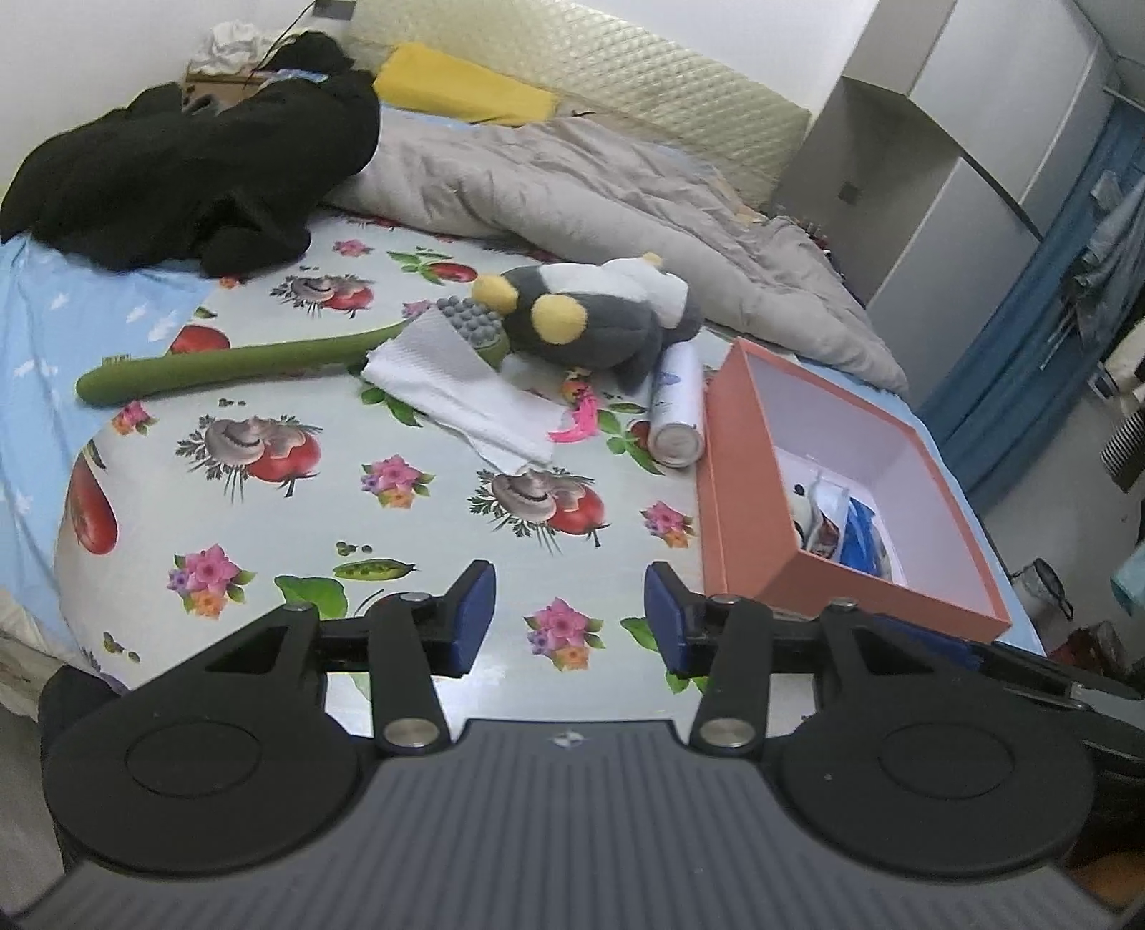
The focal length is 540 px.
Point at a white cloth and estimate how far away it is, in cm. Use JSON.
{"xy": [431, 369], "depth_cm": 50.7}
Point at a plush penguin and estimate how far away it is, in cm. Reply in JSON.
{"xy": [614, 315], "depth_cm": 55.5}
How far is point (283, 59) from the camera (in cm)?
129.9
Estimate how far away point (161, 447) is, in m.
0.342
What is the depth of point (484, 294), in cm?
57.3
